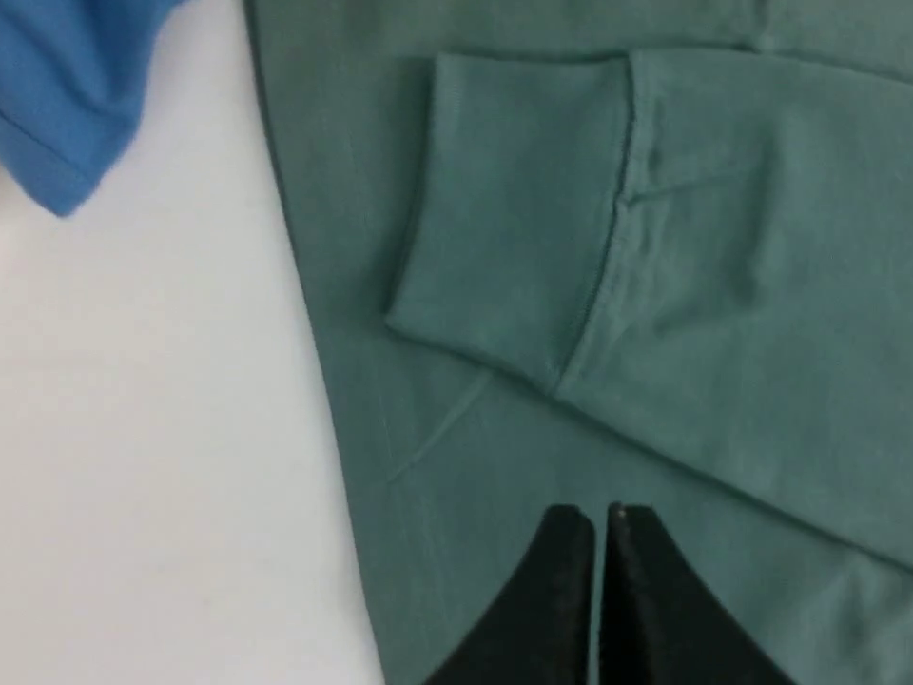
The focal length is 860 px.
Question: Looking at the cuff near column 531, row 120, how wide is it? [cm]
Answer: 5.5

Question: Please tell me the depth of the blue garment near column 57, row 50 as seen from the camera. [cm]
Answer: 21.5

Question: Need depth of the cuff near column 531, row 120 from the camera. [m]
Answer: 0.243

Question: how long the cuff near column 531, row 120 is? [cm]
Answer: 8.6

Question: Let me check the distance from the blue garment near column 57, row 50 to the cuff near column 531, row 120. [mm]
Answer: 120

